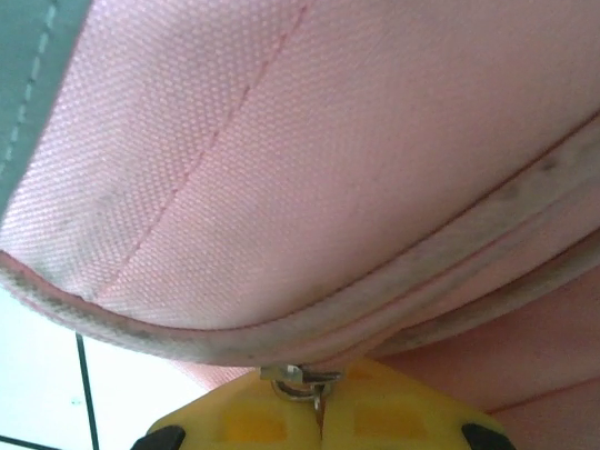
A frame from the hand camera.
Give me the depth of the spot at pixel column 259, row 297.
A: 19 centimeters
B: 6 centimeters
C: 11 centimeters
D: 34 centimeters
B
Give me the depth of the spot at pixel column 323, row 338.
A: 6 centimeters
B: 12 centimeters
A
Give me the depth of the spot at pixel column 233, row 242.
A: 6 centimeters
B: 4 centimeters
A
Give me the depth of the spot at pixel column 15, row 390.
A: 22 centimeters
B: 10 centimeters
A
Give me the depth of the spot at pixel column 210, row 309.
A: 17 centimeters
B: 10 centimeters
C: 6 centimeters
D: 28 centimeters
C
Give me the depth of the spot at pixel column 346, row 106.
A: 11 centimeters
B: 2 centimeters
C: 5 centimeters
C
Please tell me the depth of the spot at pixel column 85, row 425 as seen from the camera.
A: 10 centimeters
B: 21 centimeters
B
